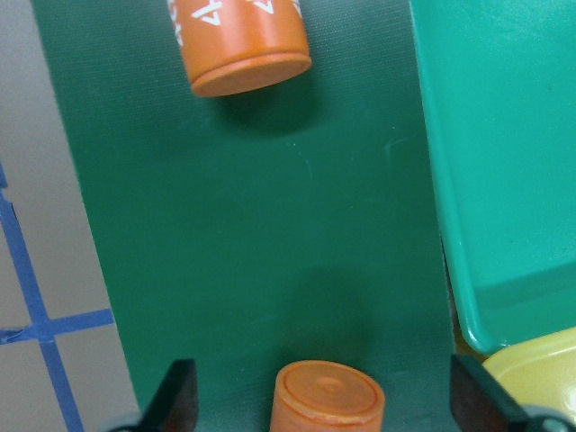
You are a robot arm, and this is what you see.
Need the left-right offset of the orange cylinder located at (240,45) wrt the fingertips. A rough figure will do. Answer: Taken left-right from the claw, the orange cylinder located at (240,45) is located 3 centimeters to the left.
